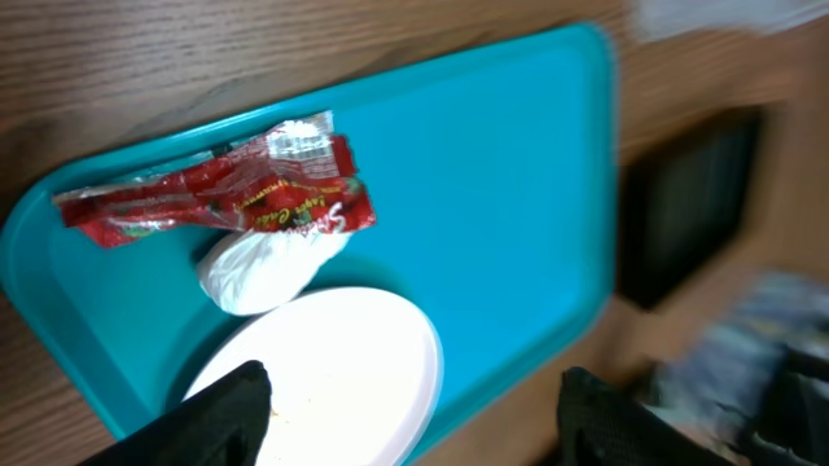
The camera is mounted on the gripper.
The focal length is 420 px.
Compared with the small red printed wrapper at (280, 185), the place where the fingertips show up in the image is lower.
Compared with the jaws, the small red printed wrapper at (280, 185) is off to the left.
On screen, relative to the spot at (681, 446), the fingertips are higher.
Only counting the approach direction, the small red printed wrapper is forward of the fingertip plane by 13 cm.
